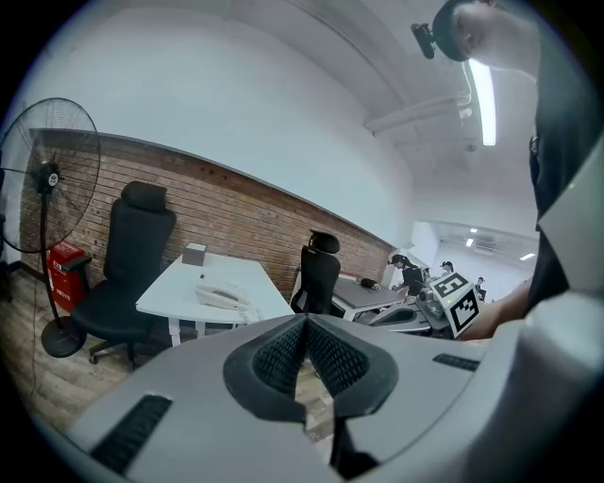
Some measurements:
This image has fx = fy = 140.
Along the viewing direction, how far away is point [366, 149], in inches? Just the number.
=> 64.5
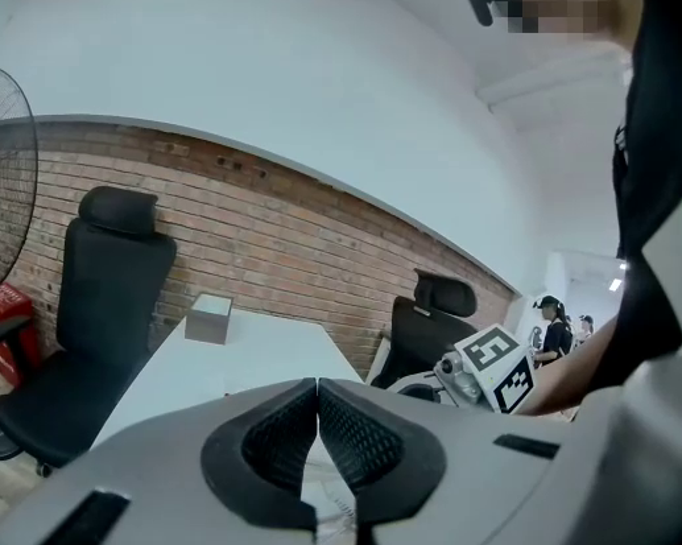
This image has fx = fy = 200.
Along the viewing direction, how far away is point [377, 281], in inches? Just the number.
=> 45.9
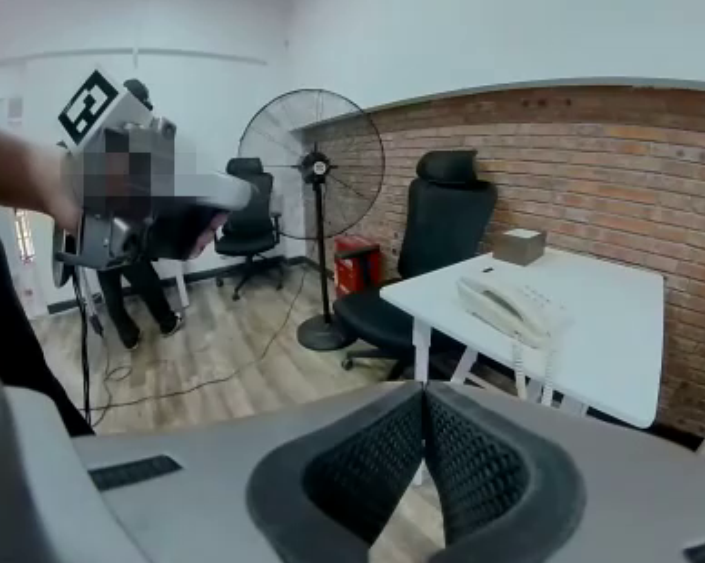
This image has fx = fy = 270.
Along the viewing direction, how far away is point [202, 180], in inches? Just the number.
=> 7.7
